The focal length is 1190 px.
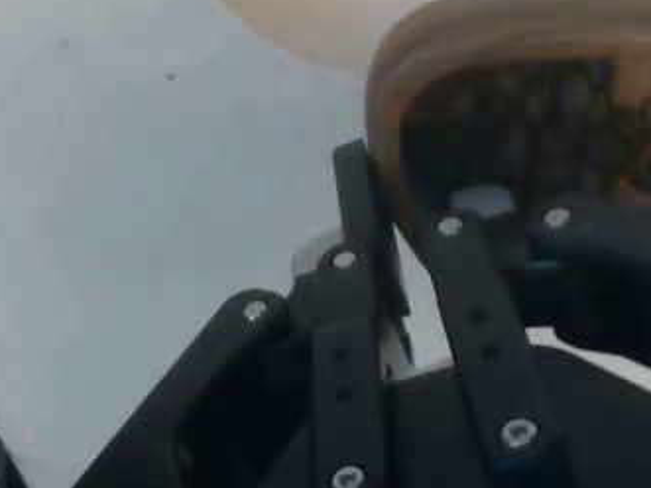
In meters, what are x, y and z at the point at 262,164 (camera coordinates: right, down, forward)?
(-0.026, -0.033, 0.505)

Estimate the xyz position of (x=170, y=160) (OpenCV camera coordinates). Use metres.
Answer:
(-0.067, -0.036, 0.515)

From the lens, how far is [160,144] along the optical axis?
0.510m

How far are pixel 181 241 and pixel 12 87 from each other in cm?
10.1

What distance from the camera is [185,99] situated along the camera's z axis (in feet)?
1.610

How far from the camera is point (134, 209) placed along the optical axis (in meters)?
0.539

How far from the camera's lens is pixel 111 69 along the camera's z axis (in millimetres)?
489

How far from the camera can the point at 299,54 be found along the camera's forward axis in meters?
0.393

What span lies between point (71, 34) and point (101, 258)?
0.124 m

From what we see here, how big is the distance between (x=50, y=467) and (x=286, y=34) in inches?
15.66

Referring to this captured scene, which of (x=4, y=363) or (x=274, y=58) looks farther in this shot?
(x=4, y=363)

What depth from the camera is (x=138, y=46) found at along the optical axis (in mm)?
477

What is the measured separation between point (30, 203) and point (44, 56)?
3.37 inches

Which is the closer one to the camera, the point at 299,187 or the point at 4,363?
the point at 299,187

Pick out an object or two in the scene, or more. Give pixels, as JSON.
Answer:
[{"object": "cup", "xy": [616, 97]}]

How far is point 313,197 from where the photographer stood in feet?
1.679

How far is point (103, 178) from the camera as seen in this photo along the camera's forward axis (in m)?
0.530
